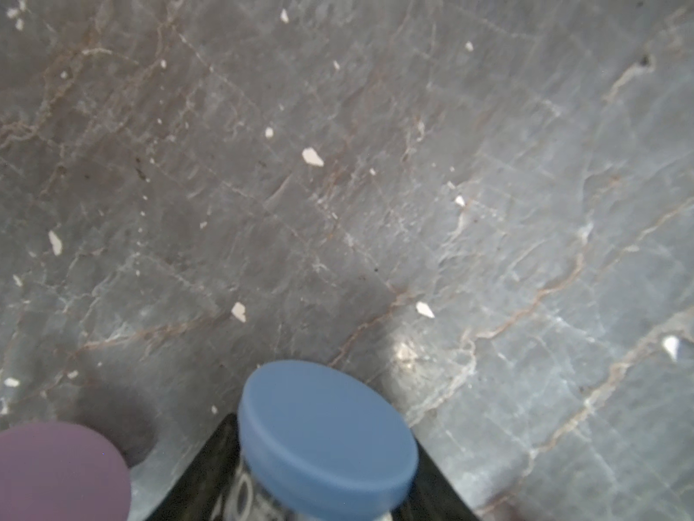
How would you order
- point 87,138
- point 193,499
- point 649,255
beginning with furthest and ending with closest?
point 649,255 > point 87,138 > point 193,499

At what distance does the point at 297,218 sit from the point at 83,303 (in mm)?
74

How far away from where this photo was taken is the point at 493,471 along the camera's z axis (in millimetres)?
105

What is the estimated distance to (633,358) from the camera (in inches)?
4.15

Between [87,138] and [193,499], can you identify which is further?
[87,138]

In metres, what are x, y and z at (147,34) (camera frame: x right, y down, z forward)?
(-0.059, -0.062, 0.080)

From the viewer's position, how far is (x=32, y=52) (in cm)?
7.7

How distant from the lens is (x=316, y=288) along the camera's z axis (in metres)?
0.09

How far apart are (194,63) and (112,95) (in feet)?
0.09

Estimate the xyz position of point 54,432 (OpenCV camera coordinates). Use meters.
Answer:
(-0.090, 0.050, 0.081)

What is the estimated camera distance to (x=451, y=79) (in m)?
0.09

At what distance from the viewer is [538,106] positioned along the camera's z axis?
0.09 m

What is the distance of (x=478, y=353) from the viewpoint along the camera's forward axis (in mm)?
100

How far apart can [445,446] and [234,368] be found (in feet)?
0.25

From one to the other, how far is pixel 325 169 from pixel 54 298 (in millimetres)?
96

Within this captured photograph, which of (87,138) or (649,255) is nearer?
(87,138)

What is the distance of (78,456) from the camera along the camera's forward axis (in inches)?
3.17

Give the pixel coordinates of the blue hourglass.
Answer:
[326,433]
